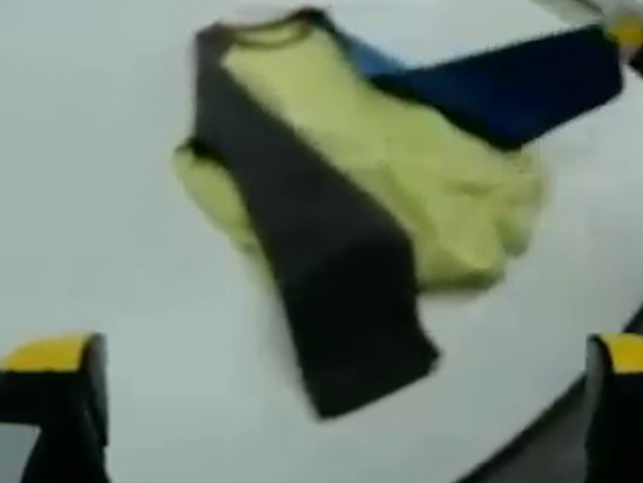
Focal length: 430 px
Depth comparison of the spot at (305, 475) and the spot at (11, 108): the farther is the spot at (11, 108).
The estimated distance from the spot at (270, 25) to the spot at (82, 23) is 26 cm.
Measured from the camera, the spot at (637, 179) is 43 cm away.
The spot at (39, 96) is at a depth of 36 cm.
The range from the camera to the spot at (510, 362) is 27 cm.
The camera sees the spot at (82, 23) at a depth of 46 cm.
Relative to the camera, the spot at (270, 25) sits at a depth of 50 cm.
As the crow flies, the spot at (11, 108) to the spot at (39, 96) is 3 cm.
